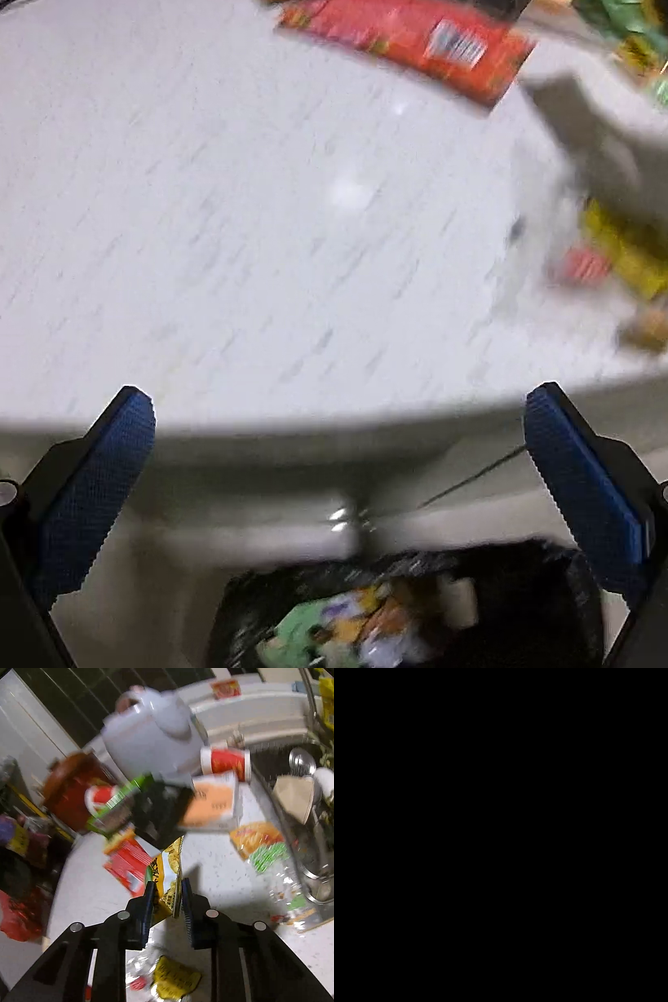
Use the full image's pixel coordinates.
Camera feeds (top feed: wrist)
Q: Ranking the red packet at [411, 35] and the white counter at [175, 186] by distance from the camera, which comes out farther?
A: the red packet
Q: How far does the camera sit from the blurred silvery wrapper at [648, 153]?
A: 23.1 centimetres
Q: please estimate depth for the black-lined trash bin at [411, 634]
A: 69.2 centimetres
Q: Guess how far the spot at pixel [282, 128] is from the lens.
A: 21.0 centimetres
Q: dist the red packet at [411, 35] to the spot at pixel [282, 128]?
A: 9.5 centimetres
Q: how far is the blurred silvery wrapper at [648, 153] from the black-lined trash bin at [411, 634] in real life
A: 74.4 centimetres
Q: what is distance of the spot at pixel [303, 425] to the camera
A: 15.5 centimetres
